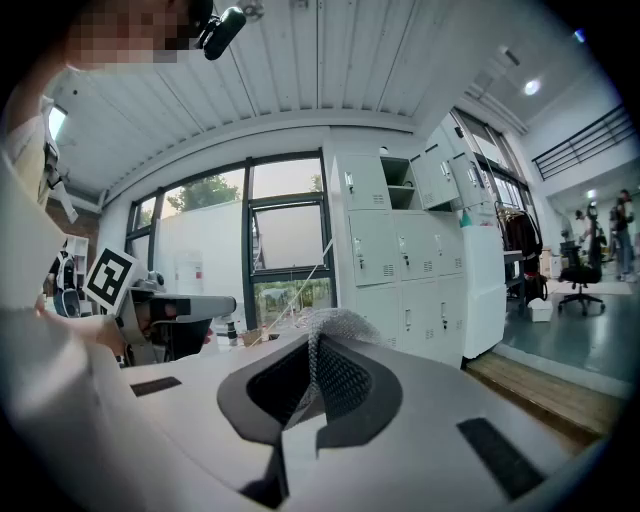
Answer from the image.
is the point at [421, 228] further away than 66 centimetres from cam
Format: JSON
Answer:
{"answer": true}
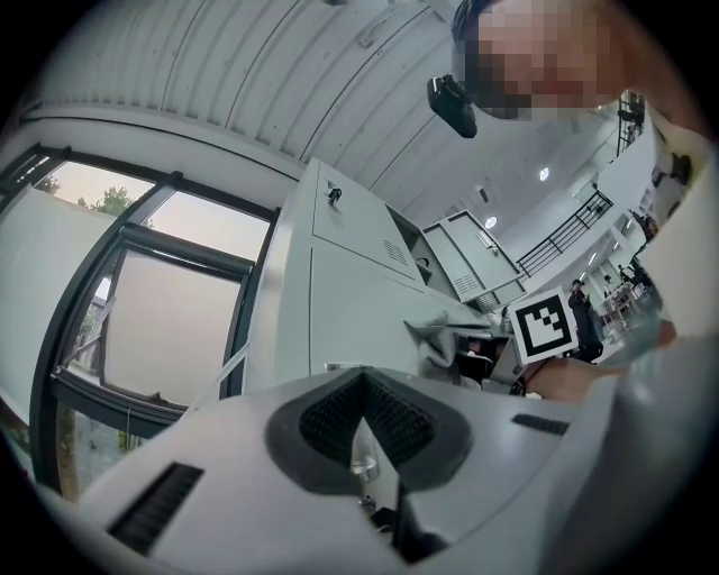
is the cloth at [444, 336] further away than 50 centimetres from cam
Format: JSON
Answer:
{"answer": false}
